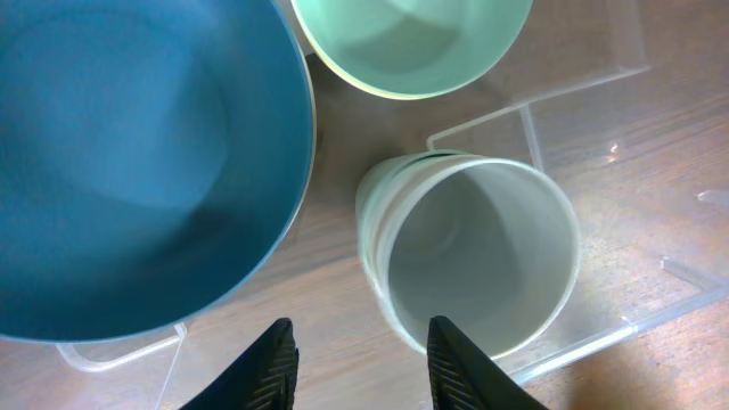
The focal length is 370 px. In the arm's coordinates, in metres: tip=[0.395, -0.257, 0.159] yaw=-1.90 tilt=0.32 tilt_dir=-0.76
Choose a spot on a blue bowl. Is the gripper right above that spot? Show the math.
Blue bowl: at (157, 115)
Spot straight below the gripper: (331, 214)
Gap right in the image: about -0.099 m
Gap up in the image: about 0.063 m
Image right, in the arm's axes = (cos(yaw), sin(yaw)) = (cos(-1.90), sin(-1.90)) = (-0.323, -0.946)
Image up, in the arm's axes = (-sin(yaw), cos(yaw)) = (0.946, -0.323)
Move = gap right * image right + gap up * image up = -0.099 * (-0.323, -0.946) + 0.063 * (0.946, -0.323) = (0.092, 0.073) m
Goal = tip + move = (0.395, -0.257) + (0.092, 0.073) = (0.487, -0.184) m
Distance to move = sqrt(0.092^2 + 0.073^2) = 0.117 m
Lined up (within 0.02 m)? 0.117 >= 0.02, so no
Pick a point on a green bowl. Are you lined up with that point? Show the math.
Green bowl: at (408, 47)
Spot straight below the gripper: (331, 214)
Gap right in the image: about 0.045 m
Gap up in the image: about 0.106 m
Image right, in the arm's axes = (cos(yaw), sin(yaw)) = (cos(-1.90), sin(-1.90)) = (-0.323, -0.946)
Image up, in the arm's axes = (-sin(yaw), cos(yaw)) = (0.946, -0.323)
Move = gap right * image right + gap up * image up = 0.045 * (-0.323, -0.946) + 0.106 * (0.946, -0.323) = (0.086, -0.077) m
Goal = tip + move = (0.395, -0.257) + (0.086, -0.077) = (0.481, -0.334) m
Distance to move = sqrt(0.086^2 + (-0.077)^2) = 0.115 m
Lined up (within 0.02 m)? 0.115 >= 0.02, so no
